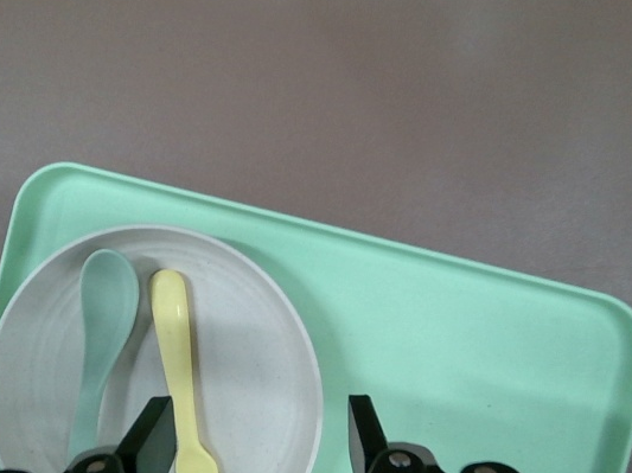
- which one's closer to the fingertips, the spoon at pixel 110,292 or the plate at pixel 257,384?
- the plate
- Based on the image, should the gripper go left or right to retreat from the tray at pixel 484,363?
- left
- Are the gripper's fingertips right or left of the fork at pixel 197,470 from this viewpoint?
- right
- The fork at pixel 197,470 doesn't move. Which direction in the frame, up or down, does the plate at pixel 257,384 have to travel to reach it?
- down
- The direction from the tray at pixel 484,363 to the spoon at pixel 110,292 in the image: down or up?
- up
